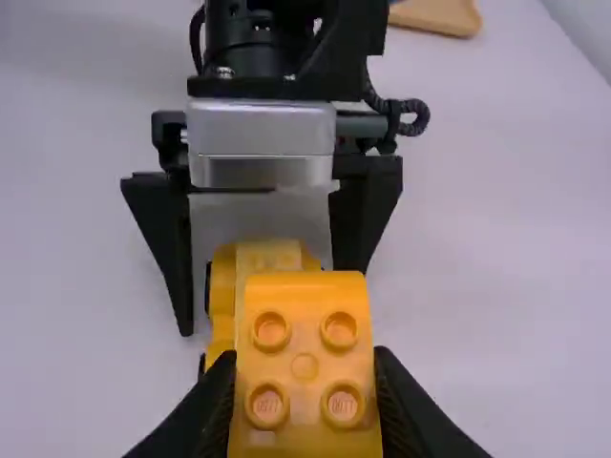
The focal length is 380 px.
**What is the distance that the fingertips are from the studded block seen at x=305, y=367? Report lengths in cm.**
around 0.7 cm

